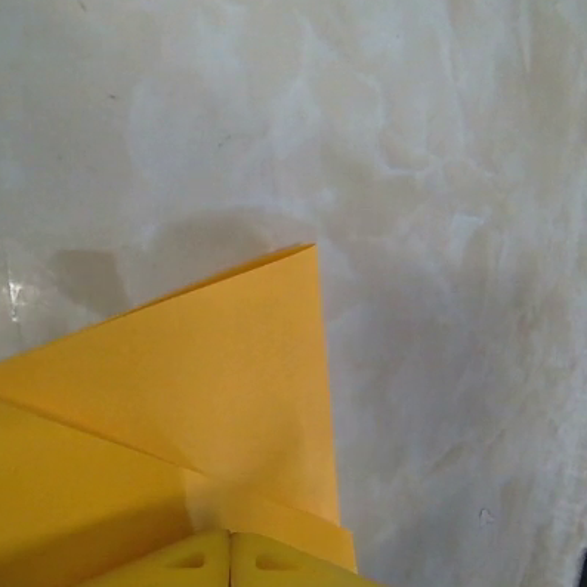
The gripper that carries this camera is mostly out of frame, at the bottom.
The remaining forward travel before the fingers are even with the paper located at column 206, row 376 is 0.008m.
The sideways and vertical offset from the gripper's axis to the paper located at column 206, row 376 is 0.004m to the left and 0.030m up.
